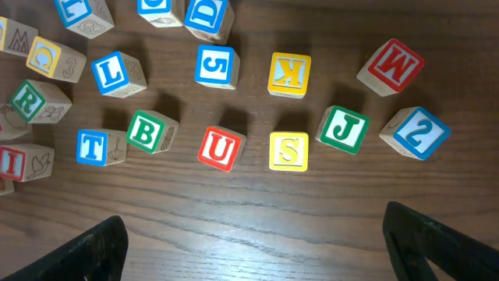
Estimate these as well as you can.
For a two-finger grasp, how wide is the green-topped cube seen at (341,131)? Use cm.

3.3

